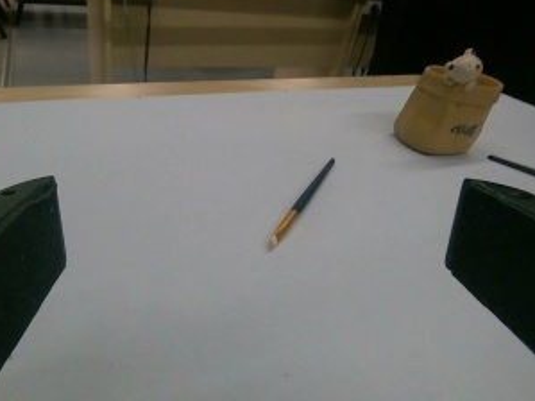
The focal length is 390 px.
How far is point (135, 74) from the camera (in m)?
1.648
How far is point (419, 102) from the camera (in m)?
0.403
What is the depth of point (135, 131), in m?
0.375
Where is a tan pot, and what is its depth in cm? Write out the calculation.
Pixel: (450, 110)
Endpoints: (412, 92), (483, 127)
Apparent span = √((483 − 412)² + (127 − 92)²) = 79 px
Real span ≈ 7.9 cm
Depth = focal length × real span ÷ apparent span = 390 × 7.9 ÷ 79 = 39.0 cm
